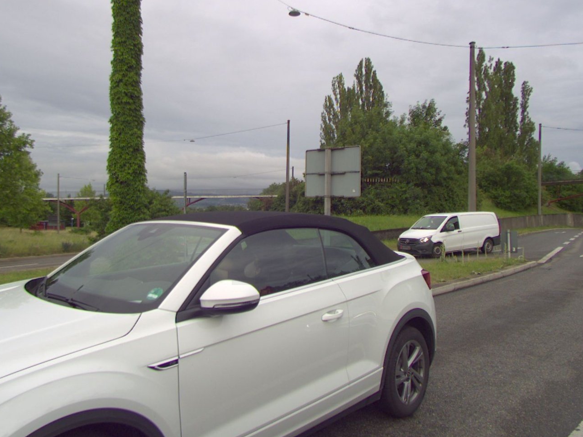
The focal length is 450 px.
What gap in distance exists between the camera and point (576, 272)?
13283mm

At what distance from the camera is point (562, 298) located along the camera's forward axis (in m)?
8.96

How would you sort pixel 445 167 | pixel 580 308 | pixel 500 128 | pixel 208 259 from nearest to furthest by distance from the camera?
1. pixel 208 259
2. pixel 580 308
3. pixel 445 167
4. pixel 500 128

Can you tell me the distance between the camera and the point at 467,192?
114 feet

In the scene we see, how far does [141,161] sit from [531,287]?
1102cm

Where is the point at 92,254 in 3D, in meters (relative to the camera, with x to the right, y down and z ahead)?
(-1.45, 0.26, 3.14)

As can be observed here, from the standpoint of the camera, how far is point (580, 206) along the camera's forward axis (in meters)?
78.7

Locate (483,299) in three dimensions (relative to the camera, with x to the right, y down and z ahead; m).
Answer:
(3.50, 1.43, 8.73)

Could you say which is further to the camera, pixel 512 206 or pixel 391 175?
pixel 512 206

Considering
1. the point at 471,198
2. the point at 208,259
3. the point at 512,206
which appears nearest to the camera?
the point at 208,259

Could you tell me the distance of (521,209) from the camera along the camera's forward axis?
52.9 m

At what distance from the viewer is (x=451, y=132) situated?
37.6 meters

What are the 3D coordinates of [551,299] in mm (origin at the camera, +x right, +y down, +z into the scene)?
(4743, 1436, 8874)

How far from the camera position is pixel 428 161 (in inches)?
1315

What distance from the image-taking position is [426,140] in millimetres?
33961

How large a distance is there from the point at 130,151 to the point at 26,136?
1979cm

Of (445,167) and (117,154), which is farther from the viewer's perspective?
(445,167)

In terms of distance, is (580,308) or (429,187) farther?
(429,187)

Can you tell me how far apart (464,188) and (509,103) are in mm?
54535

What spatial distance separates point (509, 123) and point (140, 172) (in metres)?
81.0

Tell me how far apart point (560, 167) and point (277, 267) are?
292 feet

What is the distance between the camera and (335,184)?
14.4 m

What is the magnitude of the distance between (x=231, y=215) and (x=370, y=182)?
33293 millimetres
